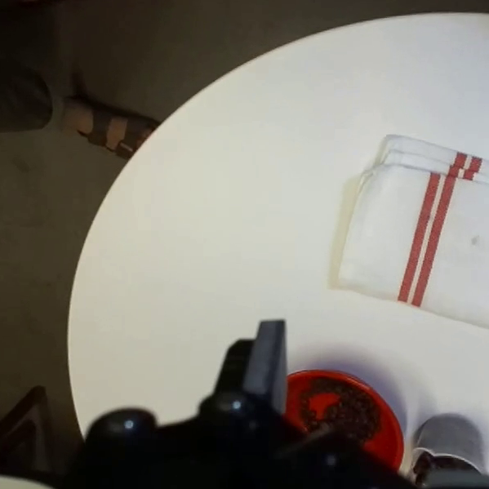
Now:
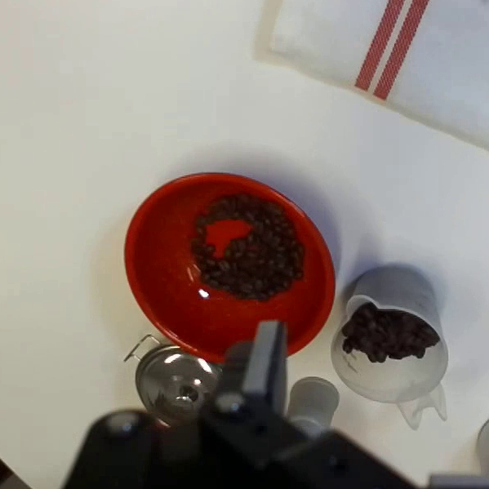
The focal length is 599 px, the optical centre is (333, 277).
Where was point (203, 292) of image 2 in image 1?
hidden
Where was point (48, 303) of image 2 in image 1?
hidden
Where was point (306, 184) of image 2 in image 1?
[375, 365]
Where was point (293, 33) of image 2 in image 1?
[353, 274]
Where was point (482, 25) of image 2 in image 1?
[476, 258]
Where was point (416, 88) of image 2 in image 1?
[439, 298]
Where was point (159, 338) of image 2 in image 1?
hidden
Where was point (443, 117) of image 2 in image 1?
[461, 314]
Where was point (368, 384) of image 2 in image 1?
out of view
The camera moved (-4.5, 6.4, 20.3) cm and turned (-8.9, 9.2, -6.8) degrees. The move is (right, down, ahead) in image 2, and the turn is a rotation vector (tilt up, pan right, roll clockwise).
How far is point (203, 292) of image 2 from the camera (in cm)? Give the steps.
Match in image 1: hidden, so can't triangulate
Depth ≈ 50.8 cm
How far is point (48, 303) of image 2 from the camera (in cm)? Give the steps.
Match in image 1: hidden, so can't triangulate
Depth ≈ 55.8 cm
